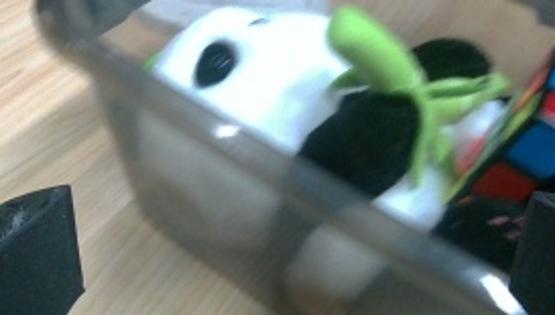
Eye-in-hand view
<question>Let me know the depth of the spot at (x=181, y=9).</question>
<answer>That's 9.0 in.</answer>
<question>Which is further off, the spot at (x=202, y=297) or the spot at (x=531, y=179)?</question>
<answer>That would be the spot at (x=202, y=297).</answer>
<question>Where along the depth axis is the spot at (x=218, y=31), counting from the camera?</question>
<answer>Estimated at 8.0 in.</answer>
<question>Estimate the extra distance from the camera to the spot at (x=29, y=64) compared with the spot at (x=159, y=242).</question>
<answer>Estimated 3.0 in.</answer>
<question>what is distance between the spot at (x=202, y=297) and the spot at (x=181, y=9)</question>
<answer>Approximately 5.9 in.</answer>
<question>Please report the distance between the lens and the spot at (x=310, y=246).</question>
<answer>About 6.3 in.</answer>
